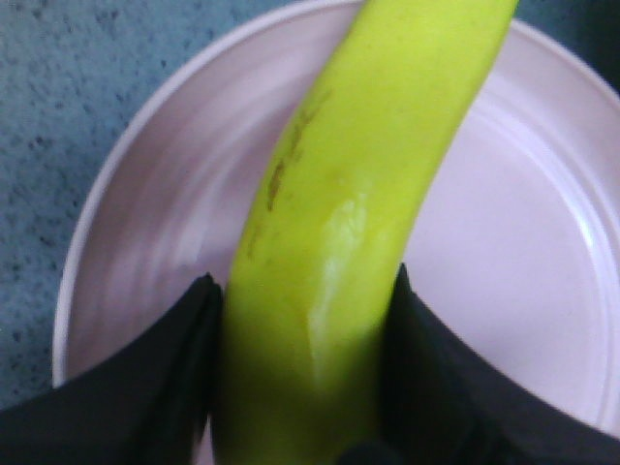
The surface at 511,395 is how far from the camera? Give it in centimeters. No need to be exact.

8 centimeters

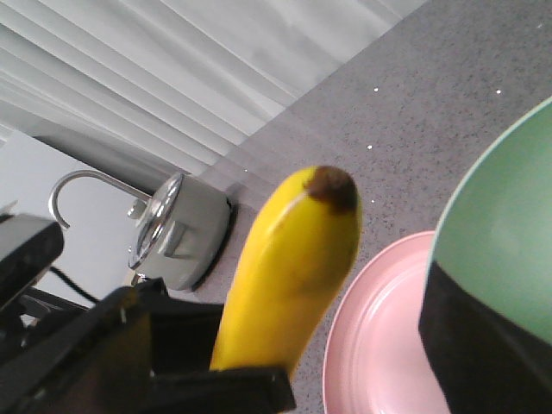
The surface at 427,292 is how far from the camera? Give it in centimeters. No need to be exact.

11 centimeters

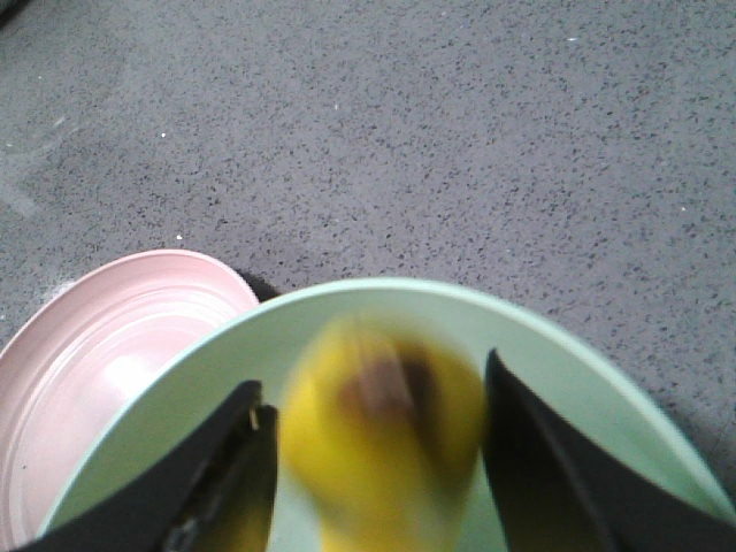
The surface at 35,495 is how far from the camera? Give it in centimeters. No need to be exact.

30 centimeters

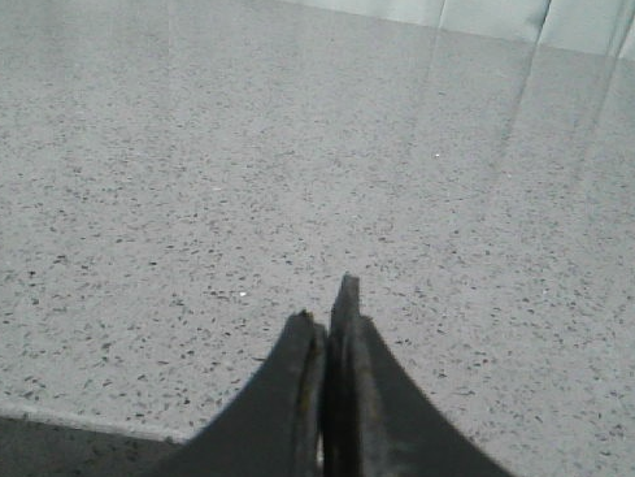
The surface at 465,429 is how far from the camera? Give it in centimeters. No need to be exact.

20 centimeters

